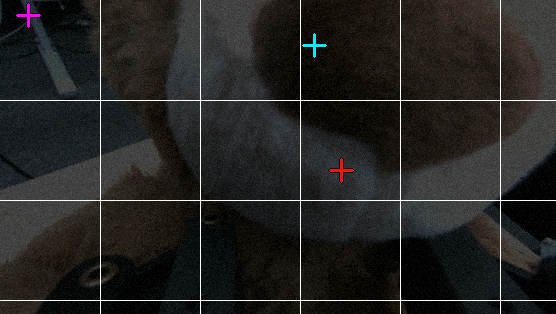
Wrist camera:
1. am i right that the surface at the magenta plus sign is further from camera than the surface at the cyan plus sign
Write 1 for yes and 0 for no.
1
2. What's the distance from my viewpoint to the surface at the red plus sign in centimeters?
about 5.7 cm
